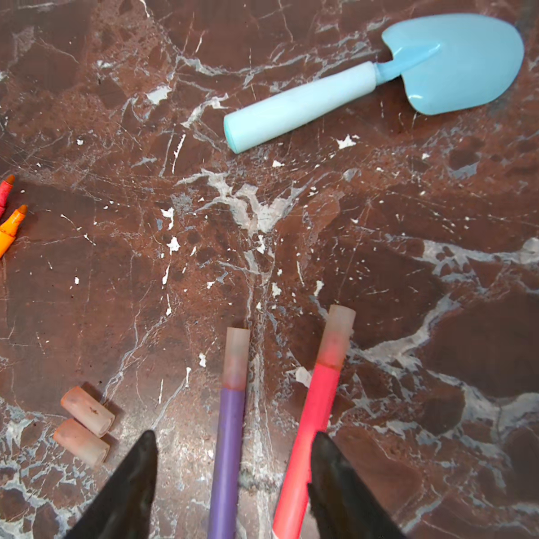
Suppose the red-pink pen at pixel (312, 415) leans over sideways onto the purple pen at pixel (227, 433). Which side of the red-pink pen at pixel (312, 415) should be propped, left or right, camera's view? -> Left.
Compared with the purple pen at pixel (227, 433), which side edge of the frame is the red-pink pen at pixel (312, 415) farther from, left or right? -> Left.
